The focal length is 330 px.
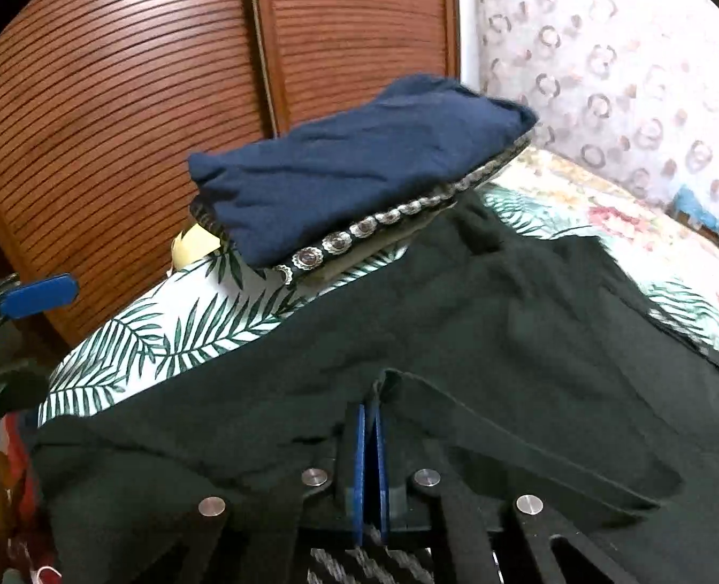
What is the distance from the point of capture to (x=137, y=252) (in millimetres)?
600

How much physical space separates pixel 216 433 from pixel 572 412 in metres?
0.169

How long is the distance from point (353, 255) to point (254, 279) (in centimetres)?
7.7

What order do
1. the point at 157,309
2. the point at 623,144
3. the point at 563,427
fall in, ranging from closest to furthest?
the point at 563,427 → the point at 157,309 → the point at 623,144

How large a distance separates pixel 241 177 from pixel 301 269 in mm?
92

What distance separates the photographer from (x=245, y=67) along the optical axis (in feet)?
1.894

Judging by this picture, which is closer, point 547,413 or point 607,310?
point 547,413

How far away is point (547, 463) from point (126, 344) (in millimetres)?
259

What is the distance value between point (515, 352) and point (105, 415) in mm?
232

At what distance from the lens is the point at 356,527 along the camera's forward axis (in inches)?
2.28

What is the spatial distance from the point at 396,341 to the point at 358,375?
26mm

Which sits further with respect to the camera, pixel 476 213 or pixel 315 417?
pixel 476 213

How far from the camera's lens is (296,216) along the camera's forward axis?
0.565 ft

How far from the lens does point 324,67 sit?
0.663 meters

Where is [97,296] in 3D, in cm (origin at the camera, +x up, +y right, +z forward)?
(1.1, -56.9, 55.6)

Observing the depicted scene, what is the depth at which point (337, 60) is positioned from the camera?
2.213 feet

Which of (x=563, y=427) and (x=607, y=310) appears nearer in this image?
(x=563, y=427)

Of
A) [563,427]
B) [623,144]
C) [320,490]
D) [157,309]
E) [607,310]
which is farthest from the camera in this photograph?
[623,144]

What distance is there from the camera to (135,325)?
0.672ft

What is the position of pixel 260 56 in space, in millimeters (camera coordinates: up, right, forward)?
(524, -216, 569)

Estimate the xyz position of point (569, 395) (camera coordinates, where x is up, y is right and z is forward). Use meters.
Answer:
(-0.047, 0.102, 0.131)

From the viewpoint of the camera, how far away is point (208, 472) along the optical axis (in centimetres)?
12.1

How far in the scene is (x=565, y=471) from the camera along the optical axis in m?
0.103
